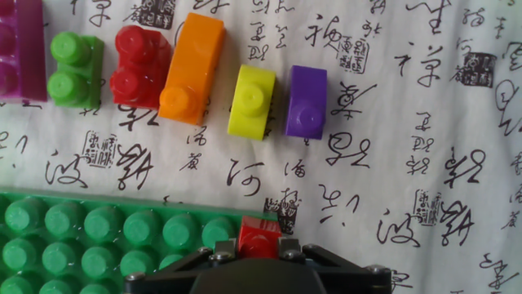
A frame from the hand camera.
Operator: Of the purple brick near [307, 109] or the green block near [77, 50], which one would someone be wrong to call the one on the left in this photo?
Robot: The purple brick
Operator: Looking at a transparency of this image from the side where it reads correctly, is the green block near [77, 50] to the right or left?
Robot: Left
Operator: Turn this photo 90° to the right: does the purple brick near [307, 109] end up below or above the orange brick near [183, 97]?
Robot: Below
